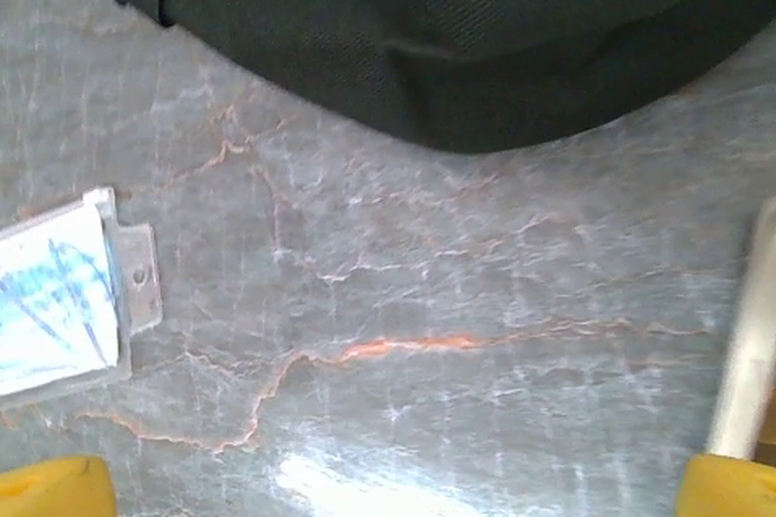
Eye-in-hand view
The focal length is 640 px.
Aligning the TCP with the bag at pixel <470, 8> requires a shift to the right.
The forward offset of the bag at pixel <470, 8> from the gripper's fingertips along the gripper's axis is 7.6cm.
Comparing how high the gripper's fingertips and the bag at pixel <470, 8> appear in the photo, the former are lower.
